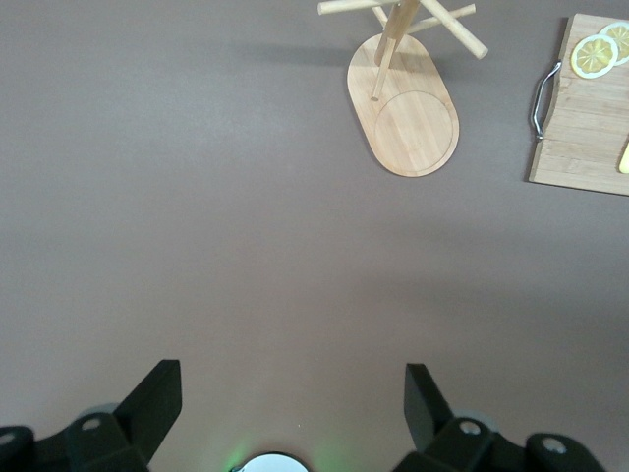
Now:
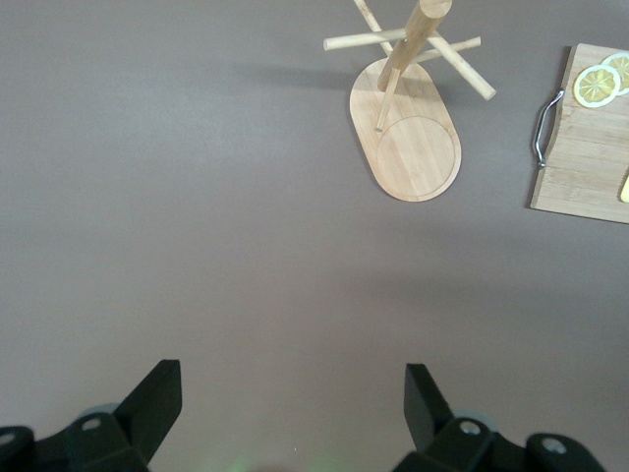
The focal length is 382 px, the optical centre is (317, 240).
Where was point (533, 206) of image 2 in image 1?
[531, 179]
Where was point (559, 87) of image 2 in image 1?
[557, 58]
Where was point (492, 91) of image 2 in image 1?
[485, 50]
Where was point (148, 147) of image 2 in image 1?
[149, 128]
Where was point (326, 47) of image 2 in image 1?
[320, 11]
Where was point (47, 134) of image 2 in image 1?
[50, 116]
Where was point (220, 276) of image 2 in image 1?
[222, 255]
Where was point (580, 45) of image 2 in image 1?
[577, 15]
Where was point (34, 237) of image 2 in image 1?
[40, 219]
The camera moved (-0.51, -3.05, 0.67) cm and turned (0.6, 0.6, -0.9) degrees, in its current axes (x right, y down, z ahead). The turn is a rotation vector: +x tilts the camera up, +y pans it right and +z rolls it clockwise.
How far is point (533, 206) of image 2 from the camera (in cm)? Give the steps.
Match in image 1: (531, 179)
Lens distortion: small
Corrected for the turn = (531, 179) rotated by (-0.6, -0.6, 0.9) degrees = (526, 187)
Parallax in y = 187 − 206 = -19 px
Pixels from centre = 187 − 240 = -53 px
Depth = (focal length × move down − pixels from centre × move ahead) ÷ parallax = (382 × (-3.05) − (-53) × 0.67) ÷ (-19) = (-1165.1 − (-35.51)) ÷ (-19) = -1129.59 ÷ (-19) = 59.5 cm
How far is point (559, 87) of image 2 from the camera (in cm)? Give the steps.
Match in image 1: (557, 58)
Lens distortion: small
Corrected for the turn = (557, 58) rotated by (-0.6, -0.6, 0.9) degrees = (553, 68)
Parallax in y = 68 − 87 = -19 px
Pixels from centre = 68 − 240 = -172 px
Depth = (focal length × move down − pixels from centre × move ahead) ÷ parallax = (382 × (-3.05) − (-172) × 0.67) ÷ (-19) = (-1165.1 − (-115.24)) ÷ (-19) = -1049.86 ÷ (-19) = 55.3 cm
